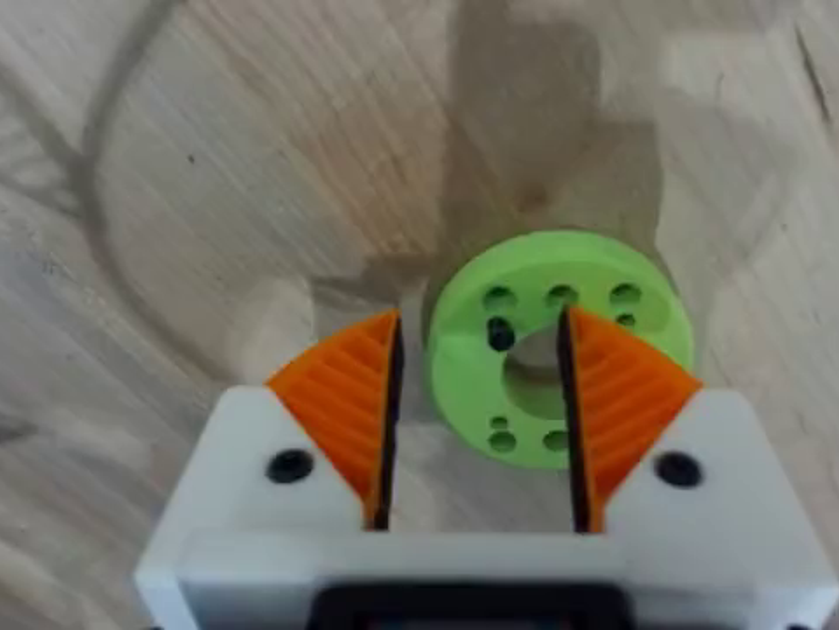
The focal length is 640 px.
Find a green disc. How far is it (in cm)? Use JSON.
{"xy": [549, 270], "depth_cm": 20.5}
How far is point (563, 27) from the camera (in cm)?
17.7
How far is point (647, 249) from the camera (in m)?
0.209
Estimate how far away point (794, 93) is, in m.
0.185
